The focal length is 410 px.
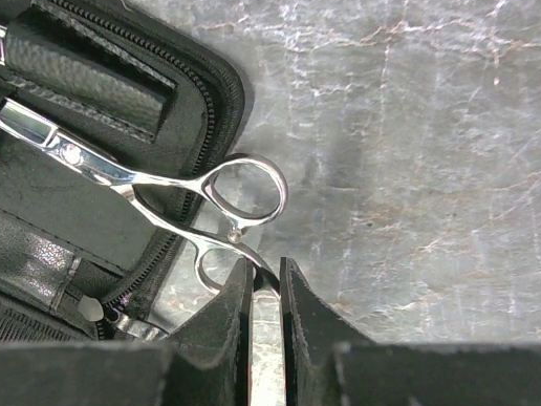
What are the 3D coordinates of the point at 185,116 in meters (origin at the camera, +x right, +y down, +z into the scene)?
(-0.029, -0.030, 0.142)

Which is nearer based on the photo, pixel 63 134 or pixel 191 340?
pixel 191 340

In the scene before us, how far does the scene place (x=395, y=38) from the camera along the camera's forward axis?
135 mm

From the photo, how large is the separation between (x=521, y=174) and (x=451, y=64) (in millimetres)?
47

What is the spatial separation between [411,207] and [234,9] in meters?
0.093

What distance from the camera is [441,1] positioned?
0.130m

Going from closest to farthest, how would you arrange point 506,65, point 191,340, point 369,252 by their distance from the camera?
point 191,340 < point 506,65 < point 369,252

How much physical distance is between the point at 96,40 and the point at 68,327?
114 mm

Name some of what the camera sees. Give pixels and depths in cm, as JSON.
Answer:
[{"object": "leather strap", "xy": [98, 81], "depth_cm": 13.6}]

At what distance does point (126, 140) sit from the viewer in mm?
146

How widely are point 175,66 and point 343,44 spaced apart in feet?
0.184

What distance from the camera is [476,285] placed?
15.9cm

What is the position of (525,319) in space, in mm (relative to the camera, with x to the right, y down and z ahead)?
(103, 47, 162)

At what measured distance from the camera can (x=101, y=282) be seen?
0.165m

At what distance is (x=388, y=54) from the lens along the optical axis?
13.6cm

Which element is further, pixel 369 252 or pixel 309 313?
pixel 369 252

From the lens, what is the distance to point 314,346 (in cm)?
7.4

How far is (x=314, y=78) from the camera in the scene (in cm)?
14.1
